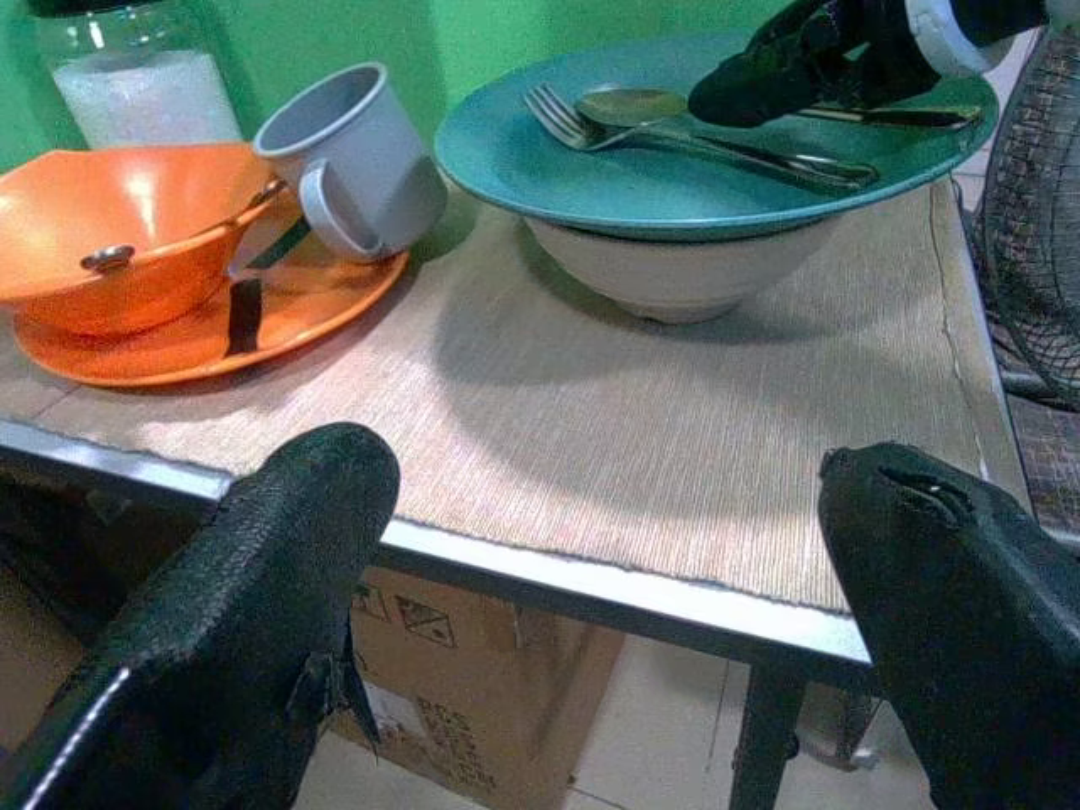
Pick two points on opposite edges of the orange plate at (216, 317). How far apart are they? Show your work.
True size ≈ 17.2 cm
Edges: (43, 366), (406, 265)
Apparent size = √((406 - 43)² + (366 - 265)²) = 377 px
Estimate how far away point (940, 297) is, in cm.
30.5
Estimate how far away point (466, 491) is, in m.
0.241
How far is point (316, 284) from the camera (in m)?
0.358
